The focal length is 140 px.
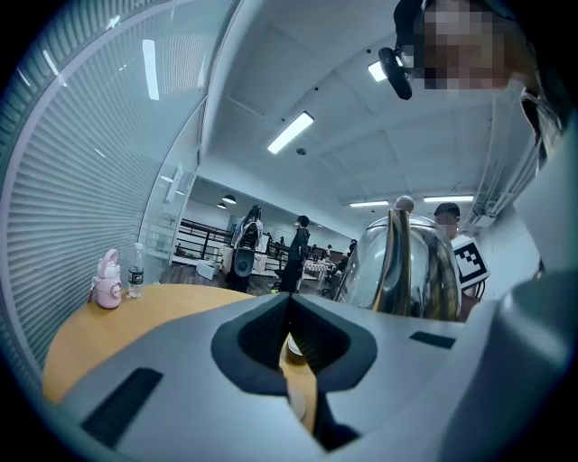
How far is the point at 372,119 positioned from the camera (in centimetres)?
199.3

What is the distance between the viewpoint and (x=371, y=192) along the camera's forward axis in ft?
14.589

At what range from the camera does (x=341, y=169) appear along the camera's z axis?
381.2 centimetres

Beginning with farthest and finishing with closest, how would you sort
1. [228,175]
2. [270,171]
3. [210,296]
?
[270,171] → [228,175] → [210,296]

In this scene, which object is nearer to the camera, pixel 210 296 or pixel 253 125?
pixel 210 296

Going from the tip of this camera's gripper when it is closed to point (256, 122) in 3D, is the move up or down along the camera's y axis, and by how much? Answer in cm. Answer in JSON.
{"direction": "up", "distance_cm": 252.1}

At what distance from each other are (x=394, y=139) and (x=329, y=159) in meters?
1.770

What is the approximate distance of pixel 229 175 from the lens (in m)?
3.228

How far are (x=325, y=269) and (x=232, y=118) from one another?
4.614 meters

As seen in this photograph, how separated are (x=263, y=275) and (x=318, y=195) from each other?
11.486 ft

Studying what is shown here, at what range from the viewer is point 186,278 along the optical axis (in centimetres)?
215.6

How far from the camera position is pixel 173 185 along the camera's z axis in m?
1.407

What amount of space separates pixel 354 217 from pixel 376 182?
246.0 cm

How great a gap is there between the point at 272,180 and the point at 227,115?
2117 millimetres

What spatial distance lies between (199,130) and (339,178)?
13.438 feet

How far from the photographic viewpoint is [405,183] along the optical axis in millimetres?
3301

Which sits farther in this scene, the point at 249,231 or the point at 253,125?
the point at 253,125

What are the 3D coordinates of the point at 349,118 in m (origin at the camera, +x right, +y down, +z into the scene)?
(1.225, -2.230, 2.167)

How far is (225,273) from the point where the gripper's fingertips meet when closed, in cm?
339.3

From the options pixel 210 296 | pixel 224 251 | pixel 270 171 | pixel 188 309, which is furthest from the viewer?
pixel 270 171

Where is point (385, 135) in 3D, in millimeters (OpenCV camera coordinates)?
(2064, -2008, 2228)

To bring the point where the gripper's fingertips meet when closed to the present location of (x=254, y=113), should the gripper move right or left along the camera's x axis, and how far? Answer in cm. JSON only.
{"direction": "left", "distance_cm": 58.6}

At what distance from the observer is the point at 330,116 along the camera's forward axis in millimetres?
2259

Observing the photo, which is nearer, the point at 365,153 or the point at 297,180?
the point at 365,153

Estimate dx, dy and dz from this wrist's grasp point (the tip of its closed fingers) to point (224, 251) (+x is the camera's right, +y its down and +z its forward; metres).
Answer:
(-1.285, 0.392, 2.408)

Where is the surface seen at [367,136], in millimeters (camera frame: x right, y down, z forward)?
(1731, -2054, 2442)

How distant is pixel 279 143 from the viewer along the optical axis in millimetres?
2254
